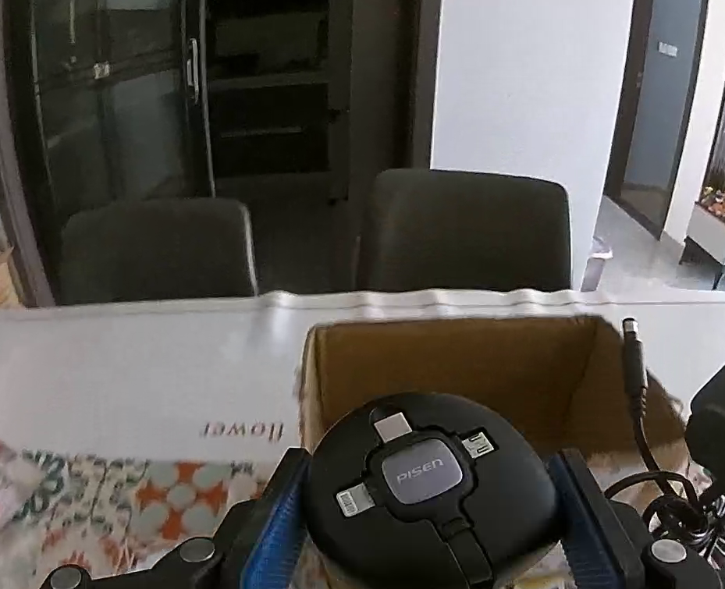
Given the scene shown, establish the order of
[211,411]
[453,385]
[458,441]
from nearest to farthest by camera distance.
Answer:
[458,441], [453,385], [211,411]

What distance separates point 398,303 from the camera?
0.660 m

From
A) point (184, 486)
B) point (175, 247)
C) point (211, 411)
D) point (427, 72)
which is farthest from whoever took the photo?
point (427, 72)

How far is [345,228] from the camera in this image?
1808mm

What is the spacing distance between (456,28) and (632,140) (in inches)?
107.92

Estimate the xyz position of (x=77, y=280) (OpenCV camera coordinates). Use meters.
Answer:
(-0.494, -0.034, 0.724)

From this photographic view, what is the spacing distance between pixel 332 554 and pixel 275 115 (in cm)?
336.4

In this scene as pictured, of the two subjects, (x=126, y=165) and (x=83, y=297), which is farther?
(x=126, y=165)

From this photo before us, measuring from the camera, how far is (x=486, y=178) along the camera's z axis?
0.822 meters

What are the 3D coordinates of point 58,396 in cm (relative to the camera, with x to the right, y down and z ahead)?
(-38.6, 11.5, 50.4)

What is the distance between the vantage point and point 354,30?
55.45 inches

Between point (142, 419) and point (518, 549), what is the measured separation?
48.7 cm

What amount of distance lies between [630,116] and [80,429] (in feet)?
12.757

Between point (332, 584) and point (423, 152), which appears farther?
point (423, 152)

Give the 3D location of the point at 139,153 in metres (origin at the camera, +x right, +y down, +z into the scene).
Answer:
(-0.791, -0.500, 1.507)

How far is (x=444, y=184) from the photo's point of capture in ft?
2.678

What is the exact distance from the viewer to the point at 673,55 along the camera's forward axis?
2.761 meters

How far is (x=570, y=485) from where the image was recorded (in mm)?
90

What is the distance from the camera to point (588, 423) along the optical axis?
36.3 centimetres

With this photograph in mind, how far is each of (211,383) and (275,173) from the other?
303.1 cm

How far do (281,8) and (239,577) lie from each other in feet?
11.227

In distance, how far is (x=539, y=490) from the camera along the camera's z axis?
0.297ft

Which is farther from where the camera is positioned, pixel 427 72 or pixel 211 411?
pixel 427 72
